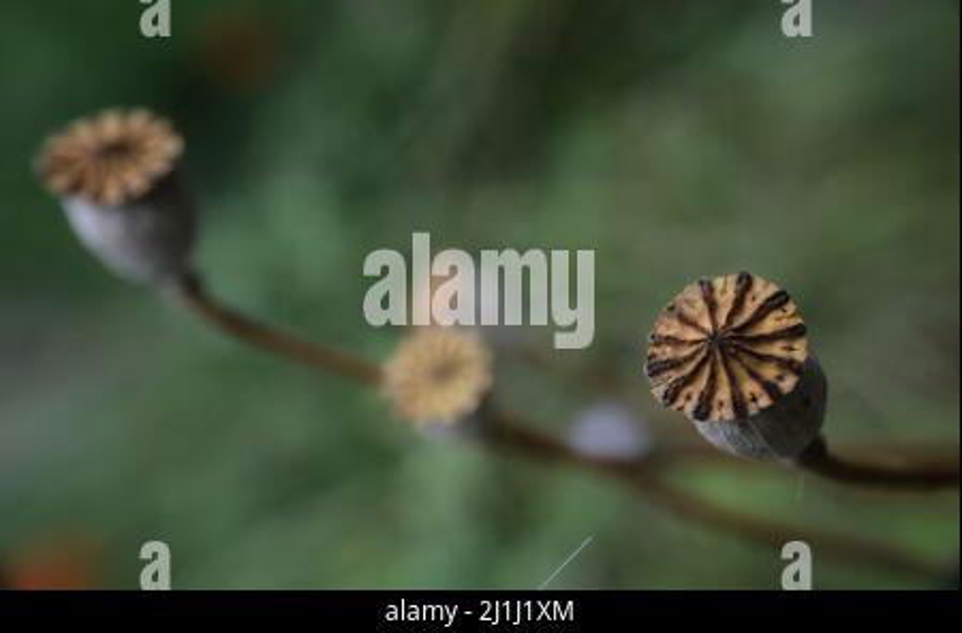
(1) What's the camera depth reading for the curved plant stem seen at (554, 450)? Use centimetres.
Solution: About 19.5 cm
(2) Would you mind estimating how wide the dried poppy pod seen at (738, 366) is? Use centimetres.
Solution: About 1.1 cm
